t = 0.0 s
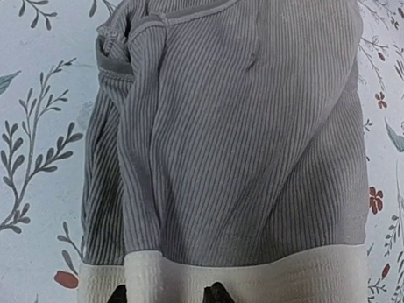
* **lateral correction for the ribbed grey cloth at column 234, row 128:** right
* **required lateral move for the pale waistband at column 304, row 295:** right
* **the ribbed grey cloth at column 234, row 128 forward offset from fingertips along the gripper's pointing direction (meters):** 0.052
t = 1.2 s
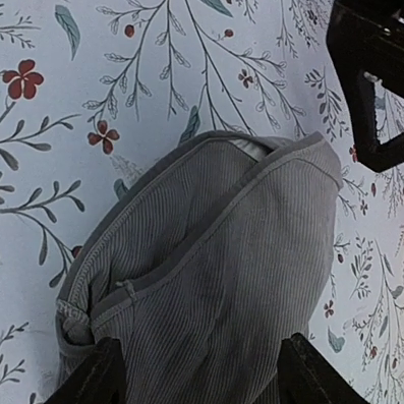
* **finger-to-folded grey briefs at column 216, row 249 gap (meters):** 0.074
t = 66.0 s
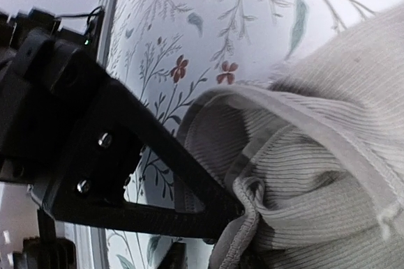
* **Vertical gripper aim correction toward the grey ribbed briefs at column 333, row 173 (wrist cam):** up
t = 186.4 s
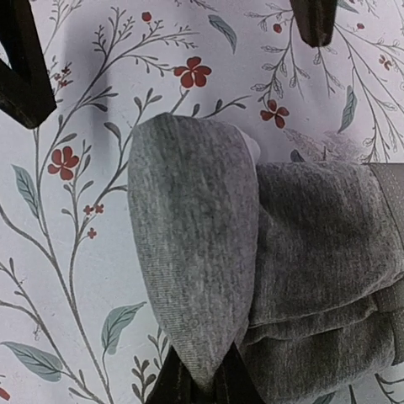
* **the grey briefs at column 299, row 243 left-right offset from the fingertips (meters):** 0.036 to the right
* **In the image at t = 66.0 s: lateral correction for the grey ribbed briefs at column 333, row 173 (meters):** 0.044 to the right
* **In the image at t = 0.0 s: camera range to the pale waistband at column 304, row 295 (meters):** 0.100
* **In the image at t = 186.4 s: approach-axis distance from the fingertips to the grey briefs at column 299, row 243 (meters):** 0.022
